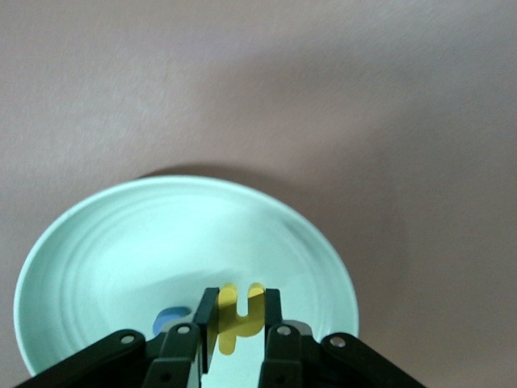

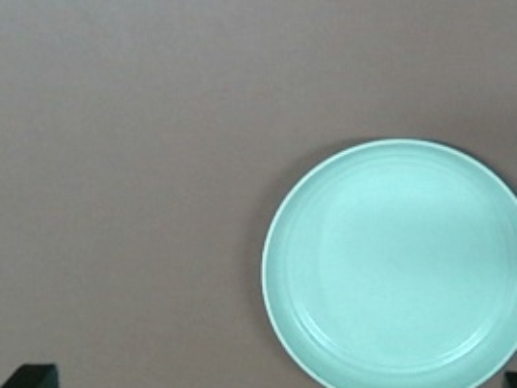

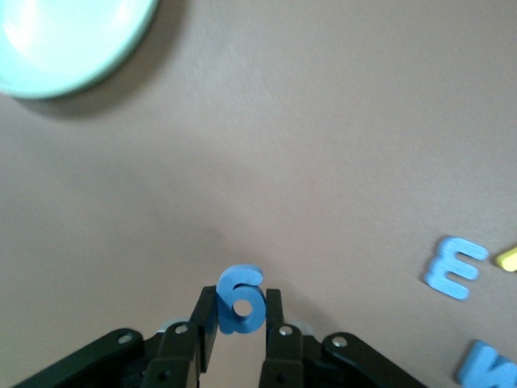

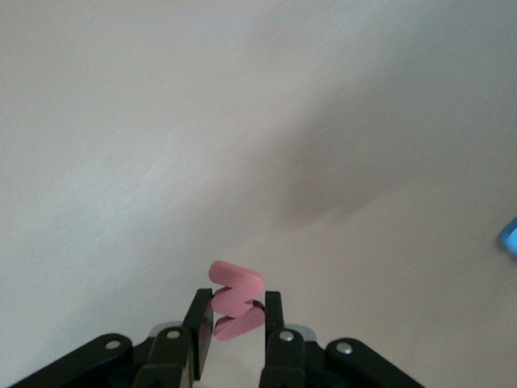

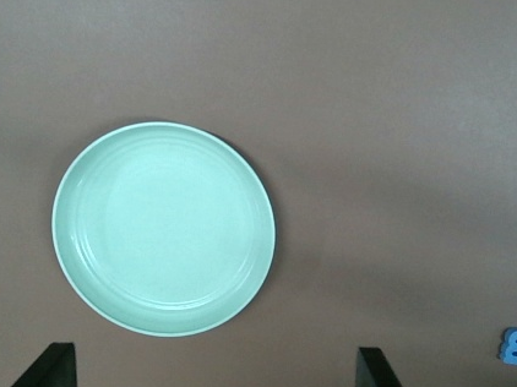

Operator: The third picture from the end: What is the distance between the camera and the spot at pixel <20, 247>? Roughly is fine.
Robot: 26cm
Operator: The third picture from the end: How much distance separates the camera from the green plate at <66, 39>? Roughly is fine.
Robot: 25cm
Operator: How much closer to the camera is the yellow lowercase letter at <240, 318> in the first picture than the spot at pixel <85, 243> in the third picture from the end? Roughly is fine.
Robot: 10cm
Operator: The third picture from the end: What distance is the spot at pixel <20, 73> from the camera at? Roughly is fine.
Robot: 25cm
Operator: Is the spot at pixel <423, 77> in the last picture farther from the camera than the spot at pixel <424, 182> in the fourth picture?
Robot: Yes
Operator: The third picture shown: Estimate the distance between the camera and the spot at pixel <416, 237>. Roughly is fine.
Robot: 21cm
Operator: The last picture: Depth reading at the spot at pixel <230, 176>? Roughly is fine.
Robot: 43cm
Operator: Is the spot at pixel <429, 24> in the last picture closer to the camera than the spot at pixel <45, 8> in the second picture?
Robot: Yes
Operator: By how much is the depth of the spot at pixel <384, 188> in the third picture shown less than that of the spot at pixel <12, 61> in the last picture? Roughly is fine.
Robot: 20cm
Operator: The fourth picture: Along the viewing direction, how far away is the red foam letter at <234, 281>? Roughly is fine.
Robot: 15cm
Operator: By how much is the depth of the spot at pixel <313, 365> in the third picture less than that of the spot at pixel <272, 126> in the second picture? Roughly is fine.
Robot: 44cm
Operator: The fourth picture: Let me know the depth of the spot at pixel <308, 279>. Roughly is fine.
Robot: 24cm
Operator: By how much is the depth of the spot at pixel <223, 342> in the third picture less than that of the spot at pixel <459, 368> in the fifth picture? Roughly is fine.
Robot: 25cm
